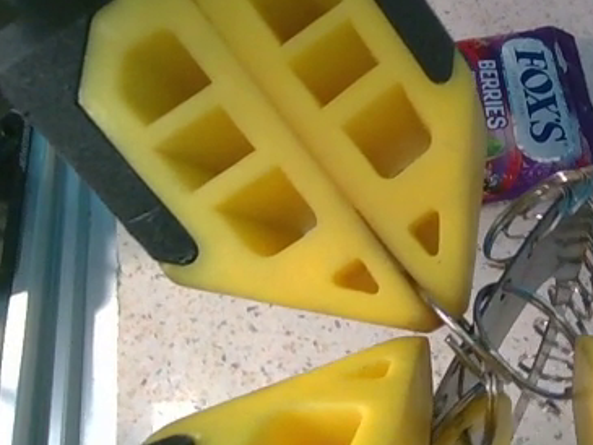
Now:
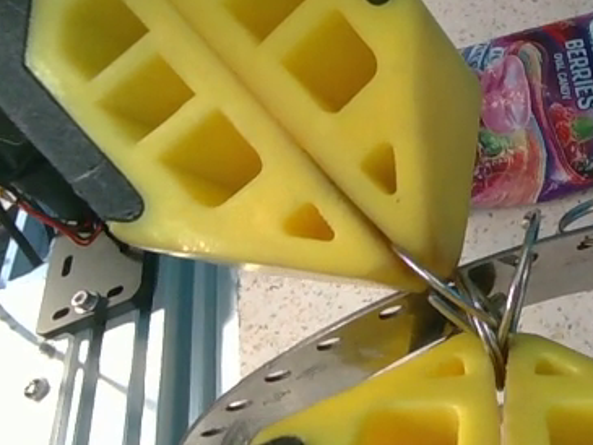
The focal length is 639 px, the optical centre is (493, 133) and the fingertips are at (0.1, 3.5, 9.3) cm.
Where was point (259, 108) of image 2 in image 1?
[317, 168]
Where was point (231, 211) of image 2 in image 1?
[284, 262]
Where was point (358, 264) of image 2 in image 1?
[397, 314]
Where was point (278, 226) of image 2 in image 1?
[328, 278]
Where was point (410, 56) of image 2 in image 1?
[462, 134]
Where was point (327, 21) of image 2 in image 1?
[387, 93]
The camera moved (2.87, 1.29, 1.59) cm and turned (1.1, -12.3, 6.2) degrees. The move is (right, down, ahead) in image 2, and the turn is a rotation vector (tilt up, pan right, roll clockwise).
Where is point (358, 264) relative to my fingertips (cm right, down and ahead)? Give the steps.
In image 1: (397, 314)
Lens distortion: small
Without the rotation = (397, 314) rotated by (-1.1, 12.3, -6.2) degrees = (555, 328)
Shift in x = 555 - 358 = 197 px
Pixels from centre = 555 - 493 = 62 px
Depth = (focal length * move right - pixels from centre * move ahead) / shift = (639 * 2.87 - 62 * 1.59) / 197 = (1833.93 - 98.58) / 197 = 1735.35 / 197 = 8.8 cm
Right of the camera = (x - centre x) * depth / focal length = (358 - 493) * 8.8 / 639 = -1.9 cm
Down from the camera = (y - centre y) * depth / focal length = (264 - 133) * 8.8 / 639 = 1.8 cm
From the fingertips = (right, down, depth) - fingertips = (-1.9, 1.8, 8.8) - (0.1, 3.5, 9.3) = (-2.0, -1.7, -0.5) cm
Would the fingertips close on that exact spot? maybe
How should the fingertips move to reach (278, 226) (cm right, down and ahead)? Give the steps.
In image 1: (328, 278)
Lens distortion: small
Without the rotation = (328, 278) rotated by (-1.1, 12.3, -6.2) degrees = (485, 296)
Shift in x = 485 - 278 = 207 px
Pixels from centre = 485 - 493 = -8 px
Depth = (focal length * move right - pixels from centre * move ahead) / shift = (639 * 2.87 - (-8) * 1.59) / 207 = (1833.93 - (-12.72)) / 207 = 1846.65 / 207 = 8.9 cm
Right of the camera = (x - centre x) * depth / focal length = (278 - 493) * 8.9 / 639 = -3.0 cm
Down from the camera = (y - centre y) * depth / focal length = (226 - 133) * 8.9 / 639 = 1.3 cm
From the fingertips = (right, down, depth) - fingertips = (-3.0, 1.3, 8.9) - (0.1, 3.5, 9.3) = (-3.1, -2.2, -0.4) cm
Would the fingertips close on that exact spot? no
